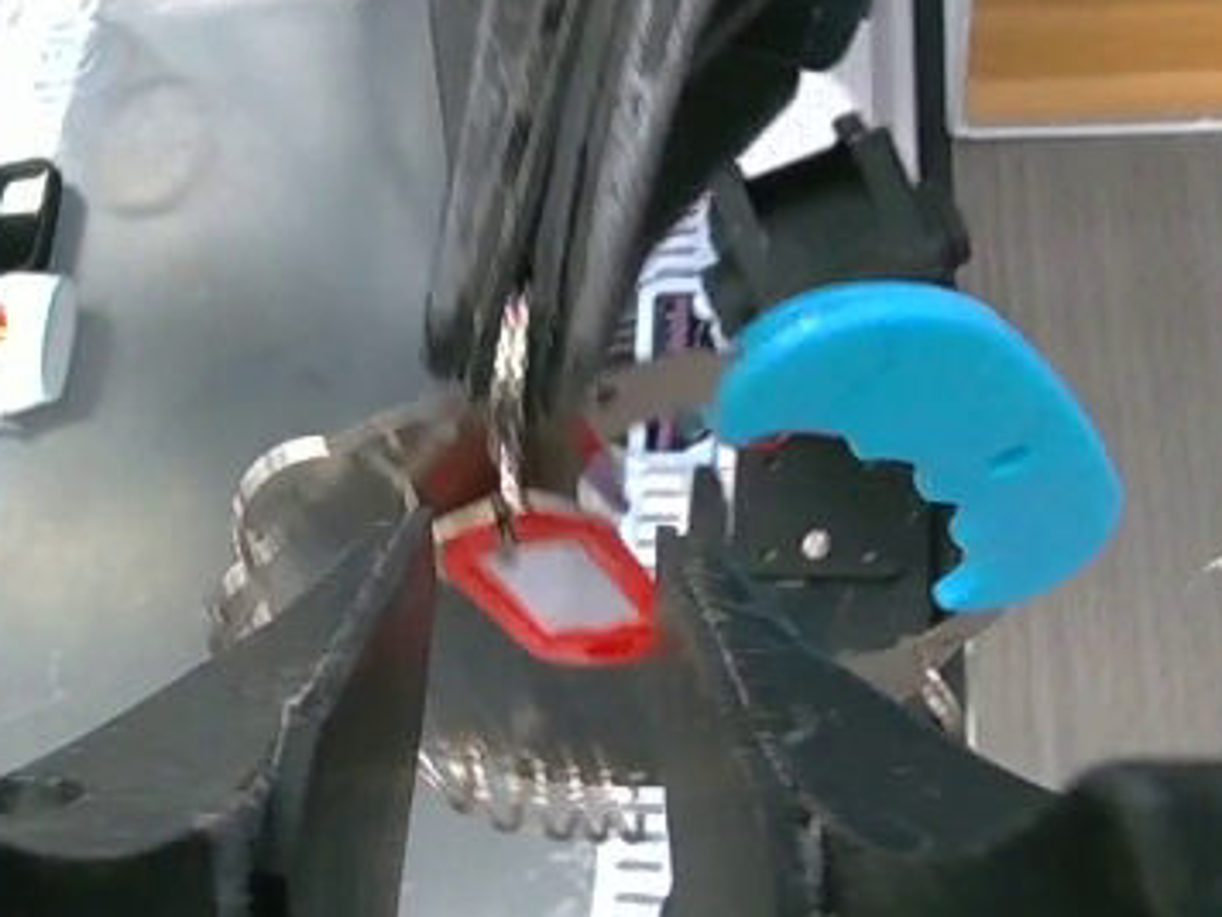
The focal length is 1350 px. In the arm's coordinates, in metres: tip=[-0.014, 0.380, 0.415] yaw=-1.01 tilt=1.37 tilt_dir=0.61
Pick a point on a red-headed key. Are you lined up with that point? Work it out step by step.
Red-headed key: at (557, 585)
Going straight down, the gripper lands at: (545, 577)
Offset right in the image ≈ 0.000 m
Offset up in the image ≈ 0.000 m
Image right, in the arm's axes = (cos(yaw), sin(yaw)) = (cos(-1.01), sin(-1.01)) = (0.532, -0.847)
Image up, in the arm's axes = (-sin(yaw), cos(yaw)) = (0.847, 0.532)
Move = offset right × image right + offset up × image up = 0.000 × (0.532, -0.847) + 0.000 × (0.847, 0.532) = (0.000, 0.000) m
Target = tip + move = (-0.014, 0.380) + (0.000, 0.000) = (-0.014, 0.380) m
Distance to move = √(0.000² + 0.000²) = 0.000 m
Lined up (within 0.02 m)? 0.000 < 0.02, so yes
